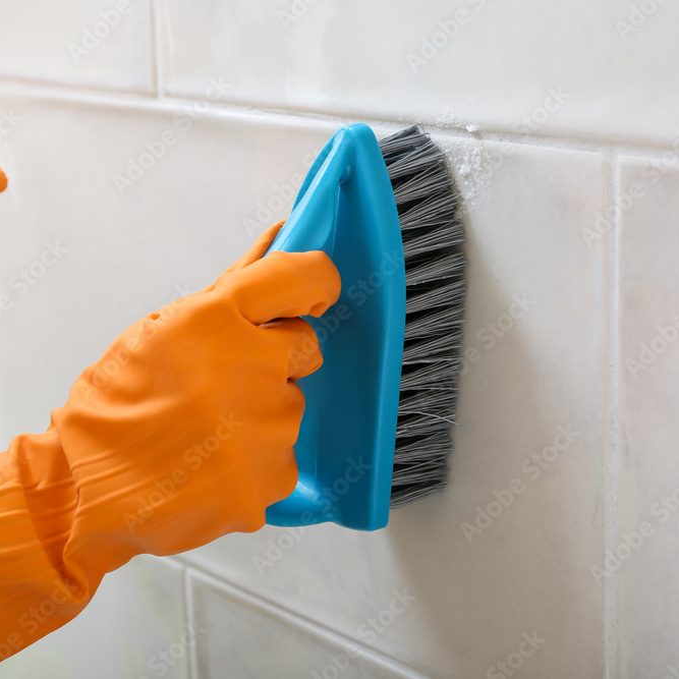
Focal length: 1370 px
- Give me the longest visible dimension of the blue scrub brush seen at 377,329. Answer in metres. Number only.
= 0.137
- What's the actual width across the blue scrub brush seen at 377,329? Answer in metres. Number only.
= 0.054
